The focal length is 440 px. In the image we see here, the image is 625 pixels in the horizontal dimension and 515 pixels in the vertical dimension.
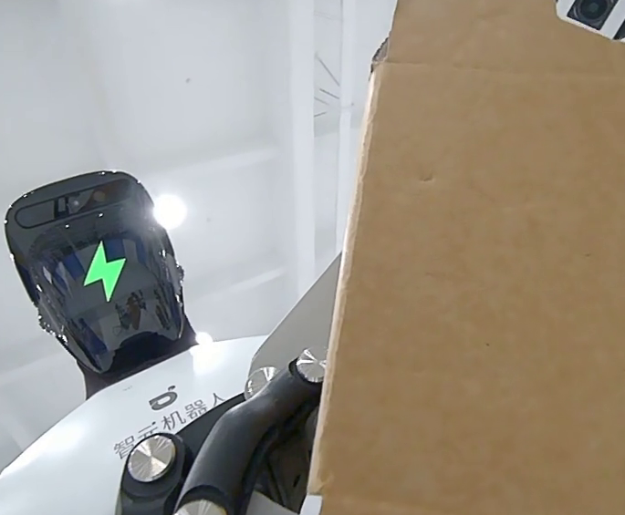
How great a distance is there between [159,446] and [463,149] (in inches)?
3.03

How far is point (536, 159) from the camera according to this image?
0.254 ft

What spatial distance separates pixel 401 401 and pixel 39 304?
1.628ft

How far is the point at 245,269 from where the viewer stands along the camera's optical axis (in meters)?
4.276

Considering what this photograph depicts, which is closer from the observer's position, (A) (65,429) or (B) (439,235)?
(B) (439,235)

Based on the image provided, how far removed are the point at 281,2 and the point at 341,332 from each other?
383.7cm

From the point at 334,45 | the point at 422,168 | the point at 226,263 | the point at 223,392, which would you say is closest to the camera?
the point at 422,168

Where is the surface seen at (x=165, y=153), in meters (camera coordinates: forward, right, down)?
(3.564, -1.211, -0.785)

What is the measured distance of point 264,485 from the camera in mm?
74

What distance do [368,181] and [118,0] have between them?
3.668m

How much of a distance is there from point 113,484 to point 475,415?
298mm

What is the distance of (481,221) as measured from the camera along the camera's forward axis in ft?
0.239

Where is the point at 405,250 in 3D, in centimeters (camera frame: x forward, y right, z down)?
(7.2, 1.3, 0.0)

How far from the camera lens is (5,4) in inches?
110.70

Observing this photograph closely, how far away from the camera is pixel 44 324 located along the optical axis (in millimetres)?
472

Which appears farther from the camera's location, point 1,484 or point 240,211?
point 240,211

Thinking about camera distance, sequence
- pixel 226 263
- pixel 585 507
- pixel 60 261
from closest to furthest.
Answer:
pixel 585 507 → pixel 60 261 → pixel 226 263

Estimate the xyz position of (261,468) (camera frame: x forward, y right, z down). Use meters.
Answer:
(0.074, -0.010, 0.035)

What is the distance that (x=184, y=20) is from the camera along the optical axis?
322.0 cm

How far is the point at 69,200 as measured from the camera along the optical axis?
0.467 m

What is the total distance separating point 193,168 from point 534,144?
3.827 metres

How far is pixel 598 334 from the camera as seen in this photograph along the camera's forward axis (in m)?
0.063

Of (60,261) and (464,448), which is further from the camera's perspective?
(60,261)
